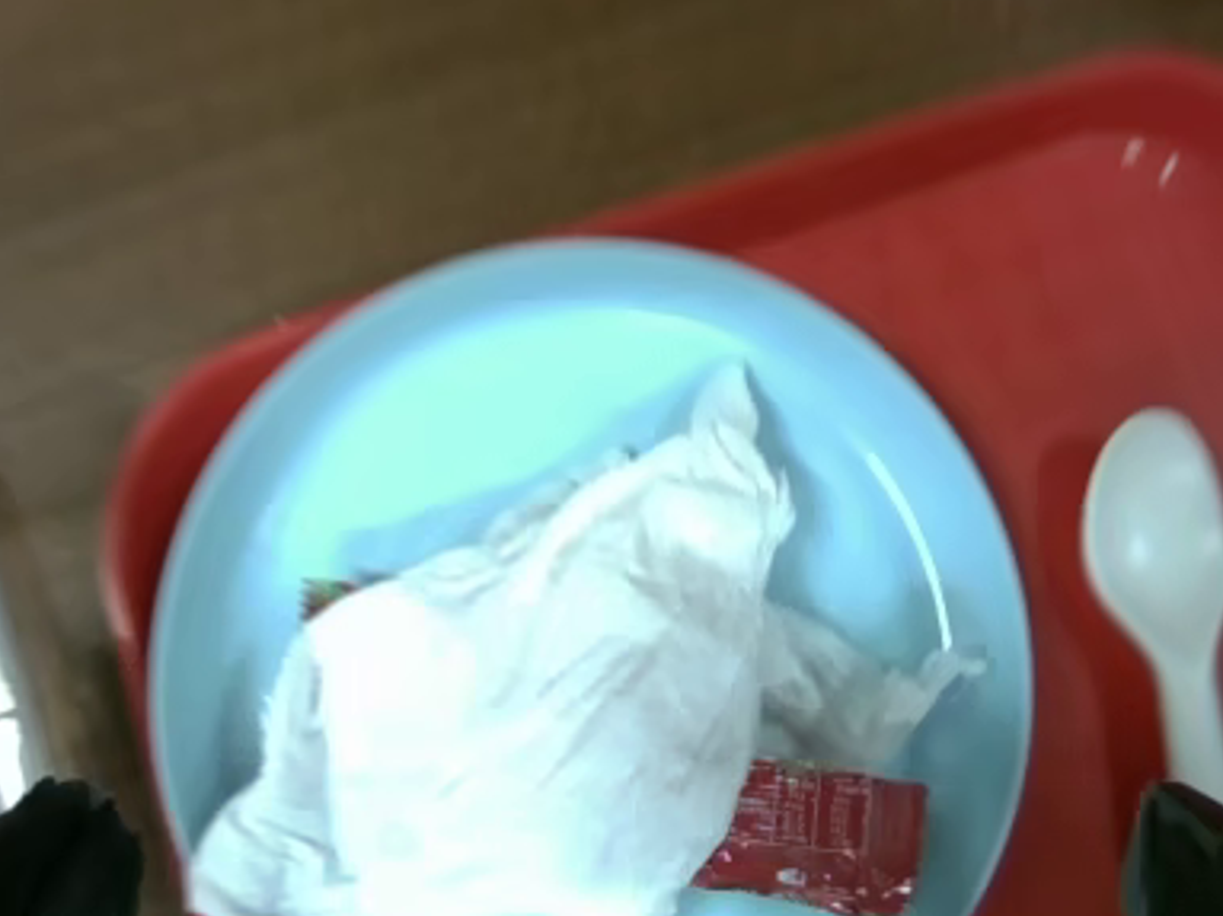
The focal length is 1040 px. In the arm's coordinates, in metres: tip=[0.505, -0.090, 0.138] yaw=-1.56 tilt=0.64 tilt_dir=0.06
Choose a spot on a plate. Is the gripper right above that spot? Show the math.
Plate: at (566, 403)
Going straight down, the gripper lands at: (643, 740)
Error right in the picture ≈ -0.018 m
Error up in the picture ≈ 0.073 m
Picture right, in the arm's axes = (cos(yaw), sin(yaw)) = (cos(-1.56), sin(-1.56)) = (0.011, -1.000)
Picture up, in the arm's axes = (-sin(yaw), cos(yaw)) = (1.000, 0.011)
Move = error right * picture right + error up * picture up = -0.018 * (0.011, -1.000) + 0.073 * (1.000, 0.011) = (0.073, 0.019) m
Goal = tip + move = (0.505, -0.090) + (0.073, 0.019) = (0.578, -0.071) m
Distance to move = sqrt(0.073^2 + 0.019^2) = 0.075 m
Lined up (within 0.02 m)? 0.075 >= 0.02, so no
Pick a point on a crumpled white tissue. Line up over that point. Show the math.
Crumpled white tissue: at (506, 722)
Going straight down, the gripper lands at: (643, 740)
Error right in the picture ≈ -0.028 m
Error up in the picture ≈ 0.003 m
Picture right, in the arm's axes = (cos(yaw), sin(yaw)) = (cos(-1.56), sin(-1.56)) = (0.011, -1.000)
Picture up, in the arm's axes = (-sin(yaw), cos(yaw)) = (1.000, 0.011)
Move = error right * picture right + error up * picture up = -0.028 * (0.011, -1.000) + 0.003 * (1.000, 0.011) = (0.003, 0.028) m
Goal = tip + move = (0.505, -0.090) + (0.003, 0.028) = (0.508, -0.062) m
Distance to move = sqrt(0.003^2 + 0.028^2) = 0.028 m
Already lined up (within 0.02 m)? 0.028 >= 0.02, so no
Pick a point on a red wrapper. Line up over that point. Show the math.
Red wrapper: at (822, 840)
Going straight down, the gripper lands at: (643, 740)
Error right in the picture ≈ 0.035 m
Error up in the picture ≈ -0.017 m
Picture right, in the arm's axes = (cos(yaw), sin(yaw)) = (cos(-1.56), sin(-1.56)) = (0.011, -1.000)
Picture up, in the arm's axes = (-sin(yaw), cos(yaw)) = (1.000, 0.011)
Move = error right * picture right + error up * picture up = 0.035 * (0.011, -1.000) + (-0.017) * (1.000, 0.011) = (-0.017, -0.035) m
Goal = tip + move = (0.505, -0.090) + (-0.017, -0.035) = (0.488, -0.125) m
Distance to move = sqrt((-0.017)^2 + (-0.035)^2) = 0.039 m
Already lined up (within 0.02 m)? 0.039 >= 0.02, so no
